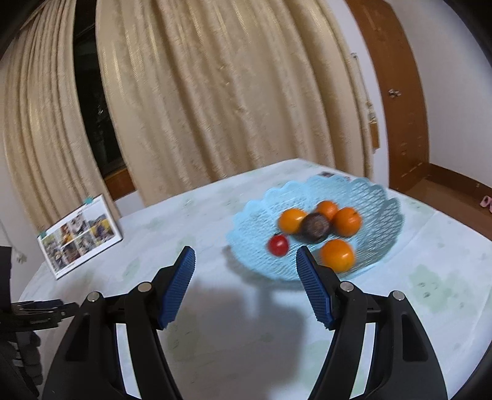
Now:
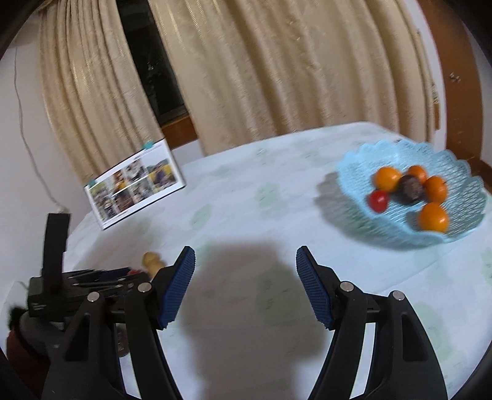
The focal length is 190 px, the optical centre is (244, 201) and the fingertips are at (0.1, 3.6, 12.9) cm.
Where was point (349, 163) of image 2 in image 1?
[252, 212]
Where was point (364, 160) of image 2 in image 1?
[269, 205]
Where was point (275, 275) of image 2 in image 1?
[182, 318]
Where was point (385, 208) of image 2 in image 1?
[286, 251]
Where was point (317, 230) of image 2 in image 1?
[222, 278]
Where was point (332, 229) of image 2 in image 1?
[234, 276]
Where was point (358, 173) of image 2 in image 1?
[261, 220]
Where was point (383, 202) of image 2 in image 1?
[283, 245]
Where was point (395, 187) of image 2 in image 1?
[300, 227]
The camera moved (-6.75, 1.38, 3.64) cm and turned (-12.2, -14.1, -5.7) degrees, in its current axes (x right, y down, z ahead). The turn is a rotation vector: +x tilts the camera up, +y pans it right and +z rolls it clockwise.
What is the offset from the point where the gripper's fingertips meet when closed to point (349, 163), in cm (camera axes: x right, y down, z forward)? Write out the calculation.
Same point in image 1: (252, 212)
Lens distortion: too large to triangulate
Estimated depth ≈ 23.0 cm
Right of the camera ≈ 14.7 cm
Down from the camera ≈ -5.3 cm
From the fingertips = (right, down, depth) - fingertips = (14.7, -5.3, 23.0) - (0.1, 3.6, 12.9) = (14.6, -8.9, 10.1) cm
Between the fingers? no
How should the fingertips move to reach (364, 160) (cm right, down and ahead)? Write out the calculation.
Same point in image 1: (269, 205)
Lens distortion: too large to triangulate
Estimated depth ≈ 24.1 cm
Right of the camera ≈ 18.2 cm
Down from the camera ≈ -6.3 cm
From the fingertips = (right, down, depth) - fingertips = (18.2, -6.3, 24.1) - (0.1, 3.6, 12.9) = (18.1, -9.9, 11.2) cm
Between the fingers? no
